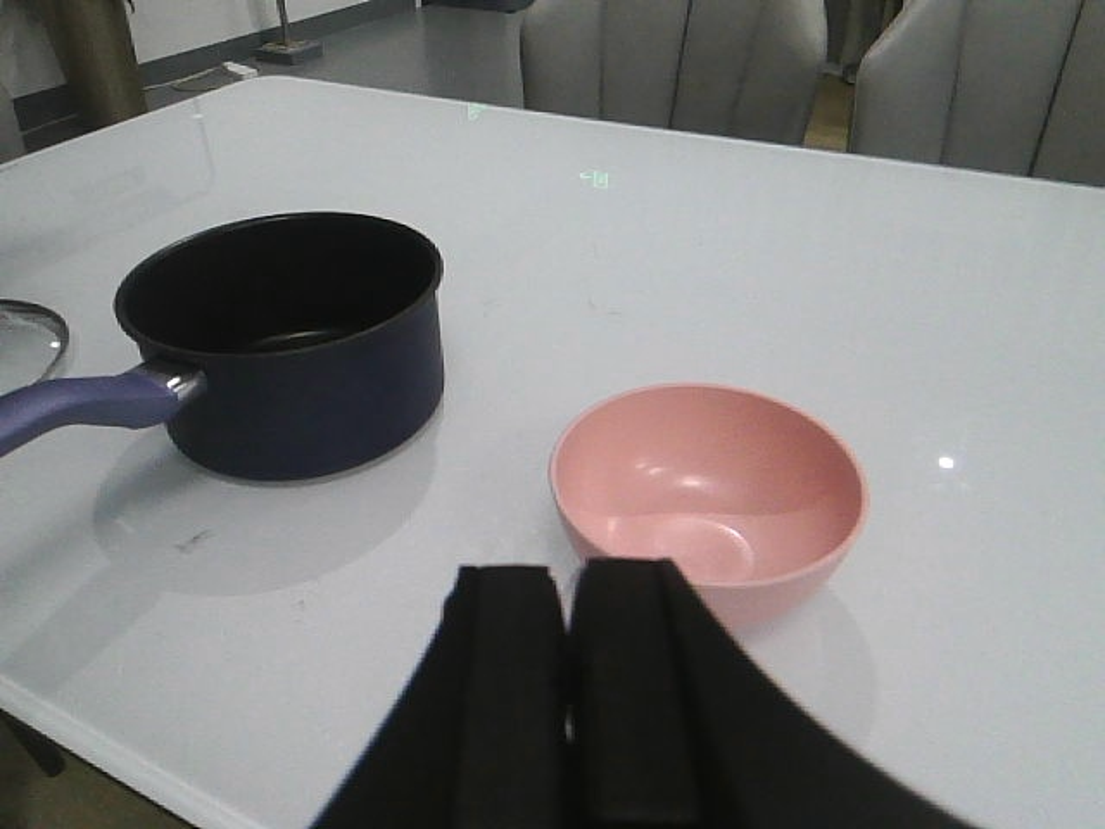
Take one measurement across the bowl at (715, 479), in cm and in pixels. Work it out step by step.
Real size ≈ 13.5 cm
Edges: (571, 426), (843, 557)
Size in the image = sqrt((843 - 571)^2 + (557 - 426)^2) = 302 px
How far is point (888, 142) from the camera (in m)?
1.12
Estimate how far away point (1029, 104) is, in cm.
110.6
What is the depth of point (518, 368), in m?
0.54
